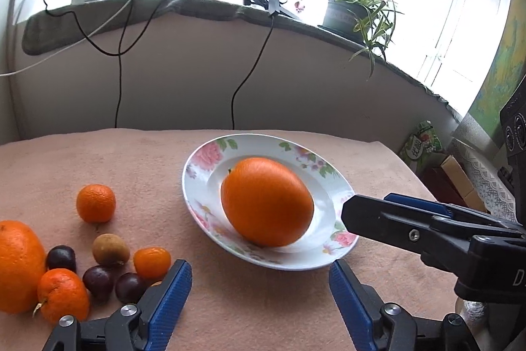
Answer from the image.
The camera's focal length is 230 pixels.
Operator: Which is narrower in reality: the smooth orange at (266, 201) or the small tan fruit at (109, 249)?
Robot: the small tan fruit
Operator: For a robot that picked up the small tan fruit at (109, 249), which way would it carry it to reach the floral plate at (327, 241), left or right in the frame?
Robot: right
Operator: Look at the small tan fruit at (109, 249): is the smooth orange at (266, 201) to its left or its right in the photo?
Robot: right
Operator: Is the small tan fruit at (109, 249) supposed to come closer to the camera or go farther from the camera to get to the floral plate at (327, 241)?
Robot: farther
